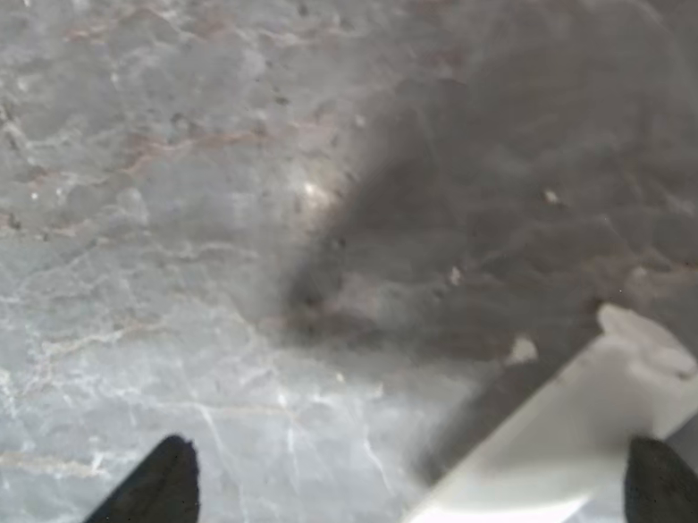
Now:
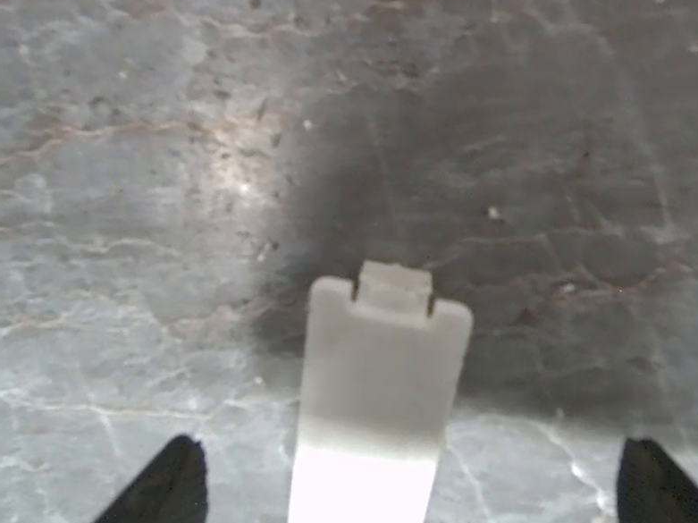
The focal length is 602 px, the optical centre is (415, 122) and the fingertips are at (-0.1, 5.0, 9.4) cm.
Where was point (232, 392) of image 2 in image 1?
[316, 389]
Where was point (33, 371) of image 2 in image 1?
[144, 371]
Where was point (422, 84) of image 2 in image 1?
[466, 72]
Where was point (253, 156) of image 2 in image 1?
[314, 156]
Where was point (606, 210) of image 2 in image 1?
[671, 186]
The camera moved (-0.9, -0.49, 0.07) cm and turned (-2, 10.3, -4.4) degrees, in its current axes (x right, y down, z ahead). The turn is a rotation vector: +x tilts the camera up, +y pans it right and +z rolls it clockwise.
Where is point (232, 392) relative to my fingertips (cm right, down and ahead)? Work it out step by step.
Same point in image 1: (316, 389)
Lens distortion: small
Corrected for the turn = (316, 389) rotated by (2, -10.3, 4.4) degrees = (182, 364)
Parallax in x = 182 − 232 = -50 px
Pixels from centre = 182 − 415 = -233 px
Depth = (focal length × move right − pixels from centre × move ahead) ÷ parallax = (602 × (-0.9) − (-233) × 0.07) ÷ (-50) = (-541.8 − (-16.31)) ÷ (-50) = -525.49 ÷ (-50) = 10.5 cm
Right of the camera ≈ -3.2 cm
Down from the camera ≈ 4.4 cm
From the fingertips = (right, down, depth) − fingertips = (-3.2, 4.4, 10.5) − (-0.1, 5.0, 9.4) = (-3.1, -0.6, 1.1) cm
Between the fingers? maybe
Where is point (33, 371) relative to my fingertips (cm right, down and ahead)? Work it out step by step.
Same point in image 1: (144, 371)
Lens distortion: small
Corrected for the turn = (144, 371) rotated by (2, -10.3, 4.4) degrees = (-14, 344)
Parallax in x = -14 − 33 = -47 px
Pixels from centre = -14 − 415 = -429 px
Depth = (focal length × move right − pixels from centre × move ahead) ÷ parallax = (602 × (-0.9) − (-429) × 0.07) ÷ (-47) = (-541.8 − (-30.03)) ÷ (-47) = -511.77 ÷ (-47) = 10.9 cm
Right of the camera ≈ -6.9 cm
Down from the camera ≈ 4.2 cm
From the fingertips = (right, down, depth) − fingertips = (-6.9, 4.2, 10.9) − (-0.1, 5.0, 9.4) = (-6.8, -0.8, 1.5) cm
Between the fingers? no
